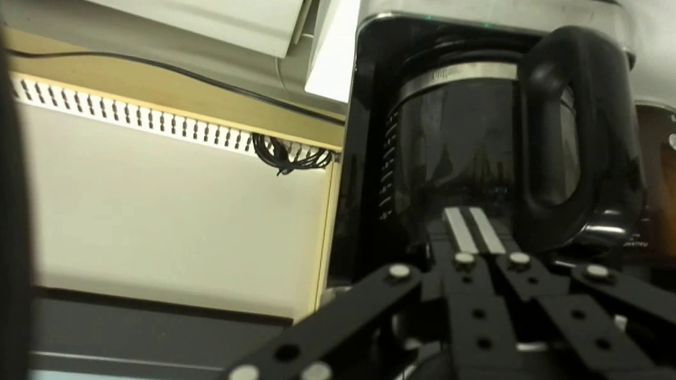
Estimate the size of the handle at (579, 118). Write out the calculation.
Actual size ≈ 13.2 cm
Edges: (577, 254), (582, 28)
Size in the image = sqrt((582 - 577)^2 + (254 - 28)^2) = 226 px
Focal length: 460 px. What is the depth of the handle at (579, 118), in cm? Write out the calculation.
Depth = focal length * actual size / size in the image = 460 * 13.2 / 226 = 26.9 cm
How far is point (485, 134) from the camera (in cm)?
29.8
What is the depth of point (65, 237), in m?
0.516
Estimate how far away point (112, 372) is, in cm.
48.8
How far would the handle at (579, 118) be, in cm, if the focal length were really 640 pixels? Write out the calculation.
Depth = focal length * actual size / size in the image = 640 * 13.2 / 226 = 37.4 cm
